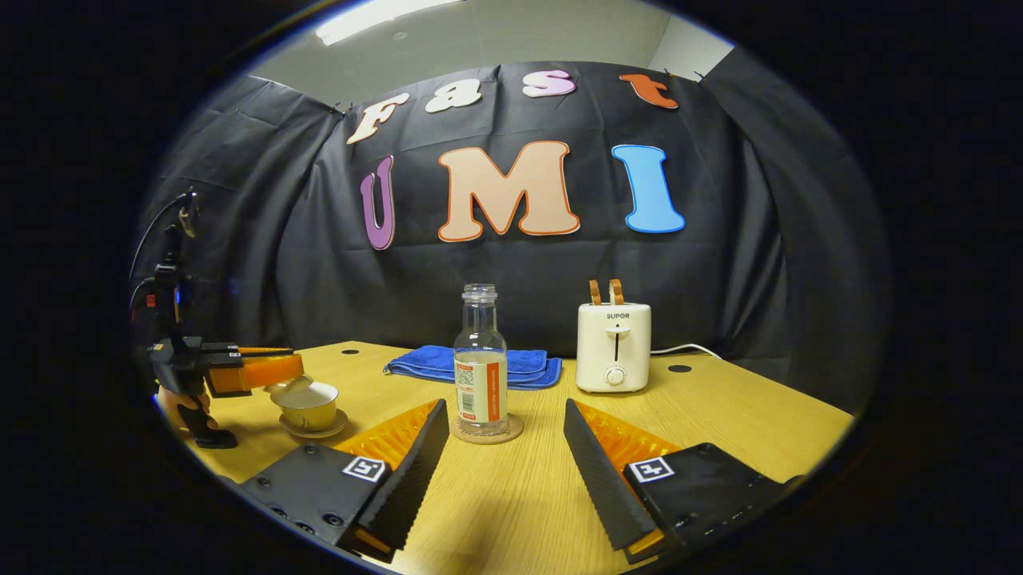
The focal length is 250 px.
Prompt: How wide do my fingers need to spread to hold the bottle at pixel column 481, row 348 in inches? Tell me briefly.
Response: 2.1 in or so.

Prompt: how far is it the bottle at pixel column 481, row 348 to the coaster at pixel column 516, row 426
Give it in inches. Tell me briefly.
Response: Just about 5.2 in.

